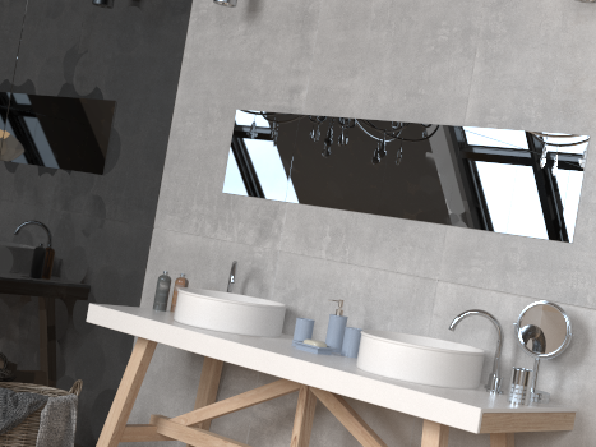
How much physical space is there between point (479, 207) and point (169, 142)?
6.12ft

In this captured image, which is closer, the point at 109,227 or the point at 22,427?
the point at 22,427

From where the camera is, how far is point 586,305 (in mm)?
3773

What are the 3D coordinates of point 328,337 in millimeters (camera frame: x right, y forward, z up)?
(118, 4325, -435)

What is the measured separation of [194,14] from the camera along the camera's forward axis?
17.9 feet

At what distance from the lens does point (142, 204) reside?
5.41 metres

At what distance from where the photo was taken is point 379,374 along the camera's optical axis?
3769 millimetres

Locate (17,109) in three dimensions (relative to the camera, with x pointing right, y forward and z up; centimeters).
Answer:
(-117, 491, 48)

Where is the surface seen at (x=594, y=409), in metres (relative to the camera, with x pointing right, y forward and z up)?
(0.99, 3.71, -0.62)

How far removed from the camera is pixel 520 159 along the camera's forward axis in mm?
4032

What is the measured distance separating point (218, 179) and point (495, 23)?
1.57 m

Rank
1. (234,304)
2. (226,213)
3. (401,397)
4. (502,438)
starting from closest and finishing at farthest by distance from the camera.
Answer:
(401,397)
(502,438)
(234,304)
(226,213)

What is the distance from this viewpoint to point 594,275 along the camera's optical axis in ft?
12.4

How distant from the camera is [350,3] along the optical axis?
15.5ft

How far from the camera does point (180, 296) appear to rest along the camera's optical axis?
14.9 feet

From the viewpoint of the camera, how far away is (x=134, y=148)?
17.5ft

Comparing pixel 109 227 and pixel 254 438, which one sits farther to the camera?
pixel 109 227

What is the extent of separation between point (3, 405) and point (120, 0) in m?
1.85

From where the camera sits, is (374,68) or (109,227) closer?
(374,68)

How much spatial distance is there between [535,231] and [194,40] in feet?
7.14

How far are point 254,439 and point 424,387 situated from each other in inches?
53.5

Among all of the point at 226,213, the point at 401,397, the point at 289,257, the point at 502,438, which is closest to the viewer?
the point at 401,397

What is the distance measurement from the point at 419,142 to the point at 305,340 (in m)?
0.88
